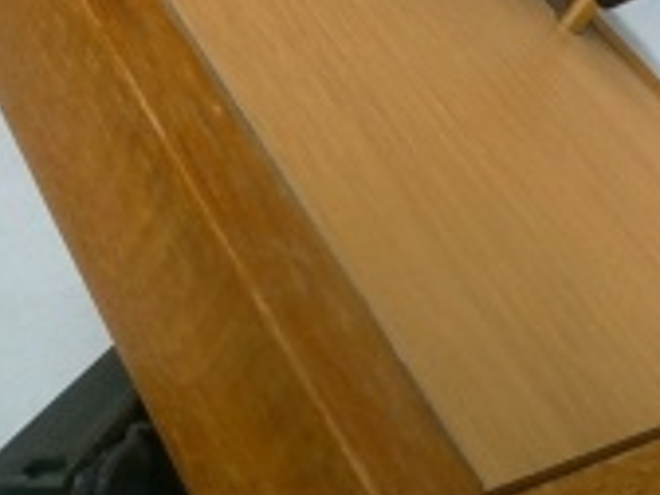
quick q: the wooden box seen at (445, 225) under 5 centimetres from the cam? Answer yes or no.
no
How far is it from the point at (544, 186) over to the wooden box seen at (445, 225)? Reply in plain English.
Just about 2.2 centimetres.
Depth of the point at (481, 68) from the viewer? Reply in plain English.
12.0 centimetres from the camera.
